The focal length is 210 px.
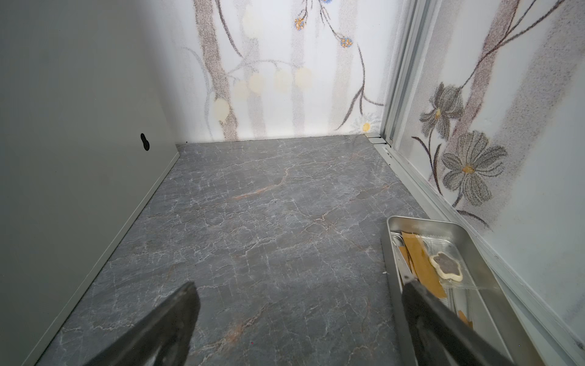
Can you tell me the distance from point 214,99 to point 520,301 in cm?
57.5

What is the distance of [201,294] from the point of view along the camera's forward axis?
0.203m

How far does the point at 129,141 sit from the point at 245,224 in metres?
0.183

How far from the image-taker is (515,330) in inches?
6.49

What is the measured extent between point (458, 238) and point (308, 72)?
38.1 centimetres

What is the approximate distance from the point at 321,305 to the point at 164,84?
18.58 inches

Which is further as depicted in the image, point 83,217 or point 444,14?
point 444,14

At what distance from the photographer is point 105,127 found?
0.235 meters

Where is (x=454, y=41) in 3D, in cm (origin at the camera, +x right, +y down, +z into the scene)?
(24.9, -20.4, 33.4)

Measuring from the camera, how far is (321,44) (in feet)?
1.381

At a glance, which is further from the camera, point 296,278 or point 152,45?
point 152,45

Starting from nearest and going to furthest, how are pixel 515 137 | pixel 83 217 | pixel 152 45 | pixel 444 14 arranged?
pixel 83 217, pixel 515 137, pixel 444 14, pixel 152 45

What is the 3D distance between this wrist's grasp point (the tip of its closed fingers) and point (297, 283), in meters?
0.128

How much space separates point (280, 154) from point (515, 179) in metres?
0.346

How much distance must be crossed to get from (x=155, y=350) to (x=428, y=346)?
0.100m

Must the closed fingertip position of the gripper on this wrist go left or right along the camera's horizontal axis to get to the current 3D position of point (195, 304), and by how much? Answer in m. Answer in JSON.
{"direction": "left", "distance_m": 0.047}

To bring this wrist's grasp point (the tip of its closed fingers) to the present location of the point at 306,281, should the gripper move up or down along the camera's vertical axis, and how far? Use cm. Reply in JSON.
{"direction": "down", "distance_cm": 5.2}

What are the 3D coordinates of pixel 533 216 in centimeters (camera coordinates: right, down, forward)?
(27.8, 4.6, 24.6)

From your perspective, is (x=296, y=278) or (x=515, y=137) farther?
(x=515, y=137)

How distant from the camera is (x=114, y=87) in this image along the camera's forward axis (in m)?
0.249

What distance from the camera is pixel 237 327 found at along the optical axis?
181mm

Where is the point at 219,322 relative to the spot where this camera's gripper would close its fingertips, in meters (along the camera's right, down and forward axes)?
(-0.071, 0.072, 0.090)

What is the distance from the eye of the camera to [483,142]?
299mm

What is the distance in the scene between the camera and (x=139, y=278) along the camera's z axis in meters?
0.214

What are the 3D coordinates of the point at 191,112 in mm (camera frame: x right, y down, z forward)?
(-241, -130, 455)

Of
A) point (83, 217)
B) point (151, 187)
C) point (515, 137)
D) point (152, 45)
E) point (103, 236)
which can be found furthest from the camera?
point (152, 45)

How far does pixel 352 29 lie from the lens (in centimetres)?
41.4
